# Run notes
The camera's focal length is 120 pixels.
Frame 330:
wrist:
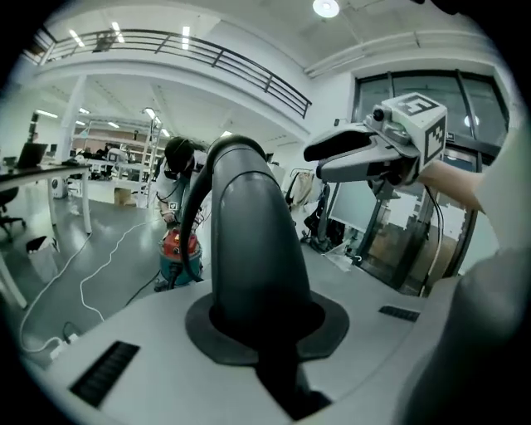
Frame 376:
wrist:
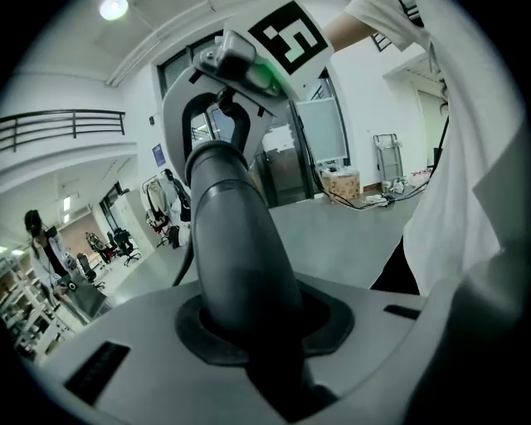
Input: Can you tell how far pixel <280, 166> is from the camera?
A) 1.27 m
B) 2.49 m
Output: B
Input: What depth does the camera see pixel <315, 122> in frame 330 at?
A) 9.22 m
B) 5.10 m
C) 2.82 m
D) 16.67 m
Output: C
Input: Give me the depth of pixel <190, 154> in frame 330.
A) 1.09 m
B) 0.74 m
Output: B
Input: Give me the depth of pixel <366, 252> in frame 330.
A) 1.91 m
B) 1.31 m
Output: A
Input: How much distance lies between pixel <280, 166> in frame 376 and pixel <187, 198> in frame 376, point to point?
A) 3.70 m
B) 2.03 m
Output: B
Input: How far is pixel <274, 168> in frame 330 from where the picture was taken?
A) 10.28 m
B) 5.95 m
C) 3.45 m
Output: C
